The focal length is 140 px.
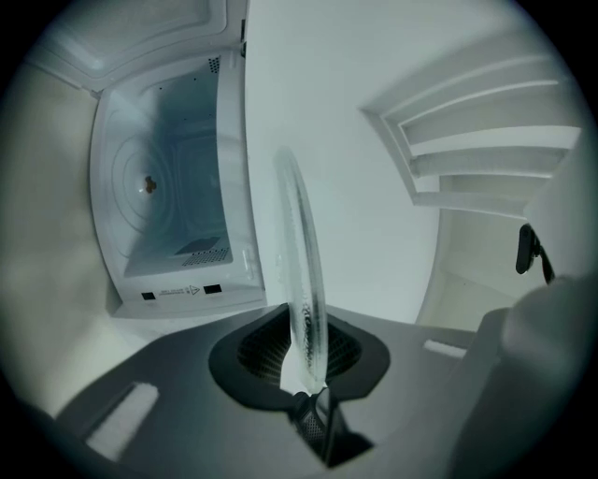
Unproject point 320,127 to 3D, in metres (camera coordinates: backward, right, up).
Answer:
(-0.497, 0.085, 0.453)

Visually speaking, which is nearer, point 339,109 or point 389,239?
point 339,109

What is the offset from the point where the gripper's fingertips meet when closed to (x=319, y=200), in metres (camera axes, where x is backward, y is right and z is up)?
(-0.448, 0.072, 0.200)

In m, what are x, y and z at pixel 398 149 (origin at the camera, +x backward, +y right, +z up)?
(-0.660, 0.591, 0.524)

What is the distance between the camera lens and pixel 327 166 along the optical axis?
1.778ft

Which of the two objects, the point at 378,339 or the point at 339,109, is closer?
the point at 378,339

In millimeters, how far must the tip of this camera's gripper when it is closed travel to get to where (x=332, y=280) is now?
578

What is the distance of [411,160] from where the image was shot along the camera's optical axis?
2.314 feet

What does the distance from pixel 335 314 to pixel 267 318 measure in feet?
0.150

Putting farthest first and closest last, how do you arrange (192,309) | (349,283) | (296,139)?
(349,283) > (296,139) > (192,309)

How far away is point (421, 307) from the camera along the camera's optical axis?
3.838 ft

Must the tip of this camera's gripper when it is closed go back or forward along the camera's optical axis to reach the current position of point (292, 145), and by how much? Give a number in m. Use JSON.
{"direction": "forward", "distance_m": 0.371}

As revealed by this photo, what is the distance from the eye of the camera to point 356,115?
1.754 feet

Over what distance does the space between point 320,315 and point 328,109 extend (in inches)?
29.11

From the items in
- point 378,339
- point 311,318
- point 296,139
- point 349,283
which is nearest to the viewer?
point 378,339

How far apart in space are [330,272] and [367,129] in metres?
0.738

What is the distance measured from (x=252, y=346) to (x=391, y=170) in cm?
91.0

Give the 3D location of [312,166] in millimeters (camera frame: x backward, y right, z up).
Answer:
(-521, 52, 280)

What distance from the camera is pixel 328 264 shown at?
2.049 ft

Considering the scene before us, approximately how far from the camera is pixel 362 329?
0.066 meters

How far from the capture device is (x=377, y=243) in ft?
2.334

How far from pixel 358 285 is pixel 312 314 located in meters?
0.735

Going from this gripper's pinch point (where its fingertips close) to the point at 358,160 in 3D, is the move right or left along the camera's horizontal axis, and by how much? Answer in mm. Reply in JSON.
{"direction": "right", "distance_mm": 266}

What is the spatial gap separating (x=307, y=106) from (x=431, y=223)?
1.230 metres

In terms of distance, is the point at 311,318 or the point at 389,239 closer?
the point at 311,318

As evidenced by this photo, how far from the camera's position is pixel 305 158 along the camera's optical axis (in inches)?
19.92

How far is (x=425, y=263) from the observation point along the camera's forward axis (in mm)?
989
